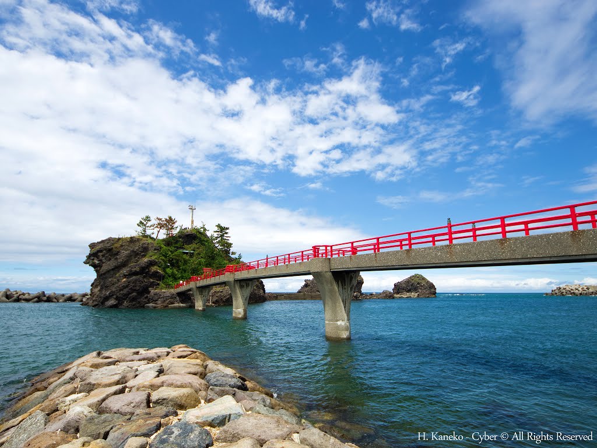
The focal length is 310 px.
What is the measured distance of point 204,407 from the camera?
7.80m

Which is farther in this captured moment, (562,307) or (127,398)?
(562,307)

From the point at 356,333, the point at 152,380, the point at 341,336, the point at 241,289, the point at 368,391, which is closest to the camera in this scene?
the point at 152,380

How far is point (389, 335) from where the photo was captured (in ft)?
84.7

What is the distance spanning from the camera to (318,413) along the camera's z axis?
9.77 metres

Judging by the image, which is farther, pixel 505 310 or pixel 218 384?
pixel 505 310

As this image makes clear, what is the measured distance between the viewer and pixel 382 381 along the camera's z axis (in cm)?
1306

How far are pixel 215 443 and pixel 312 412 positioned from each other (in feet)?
14.2

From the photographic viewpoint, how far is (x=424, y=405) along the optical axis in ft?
34.2

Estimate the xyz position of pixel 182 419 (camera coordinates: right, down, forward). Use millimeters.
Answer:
(-2617, 4388, 7016)

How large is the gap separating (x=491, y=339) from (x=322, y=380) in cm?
1895

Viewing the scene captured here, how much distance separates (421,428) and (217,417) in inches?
228

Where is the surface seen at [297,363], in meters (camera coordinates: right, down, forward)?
(-0.08, 7.27, 16.23)

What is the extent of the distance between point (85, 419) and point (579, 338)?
33.4 meters

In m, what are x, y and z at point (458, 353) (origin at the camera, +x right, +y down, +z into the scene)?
(9.59, 7.77, 18.69)

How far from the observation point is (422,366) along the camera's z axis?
50.6 feet

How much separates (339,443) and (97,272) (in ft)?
266

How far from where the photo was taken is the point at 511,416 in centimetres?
954

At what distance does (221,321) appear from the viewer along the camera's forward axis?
125ft

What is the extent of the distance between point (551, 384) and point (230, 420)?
524 inches

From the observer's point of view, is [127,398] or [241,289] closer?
[127,398]

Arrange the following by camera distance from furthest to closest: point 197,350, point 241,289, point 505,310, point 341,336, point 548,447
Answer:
1. point 505,310
2. point 241,289
3. point 341,336
4. point 197,350
5. point 548,447

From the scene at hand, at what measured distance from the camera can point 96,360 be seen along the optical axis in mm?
12984
